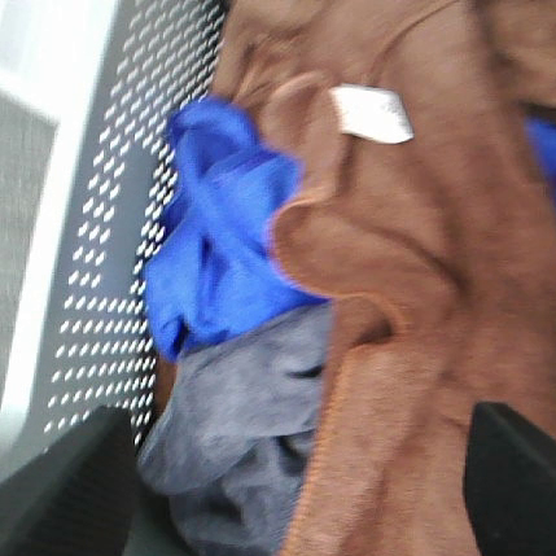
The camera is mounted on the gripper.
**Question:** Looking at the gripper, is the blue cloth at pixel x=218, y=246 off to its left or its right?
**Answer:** Left.

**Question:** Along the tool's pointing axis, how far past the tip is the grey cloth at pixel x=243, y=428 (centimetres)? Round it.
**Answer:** 15 centimetres.

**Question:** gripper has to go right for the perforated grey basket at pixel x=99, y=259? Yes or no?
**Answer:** No.

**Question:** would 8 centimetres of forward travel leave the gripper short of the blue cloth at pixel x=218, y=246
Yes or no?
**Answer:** Yes.

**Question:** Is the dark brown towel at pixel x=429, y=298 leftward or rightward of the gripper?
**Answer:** Right.

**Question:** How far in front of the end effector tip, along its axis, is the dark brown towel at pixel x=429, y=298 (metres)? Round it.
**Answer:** 0.14 metres.

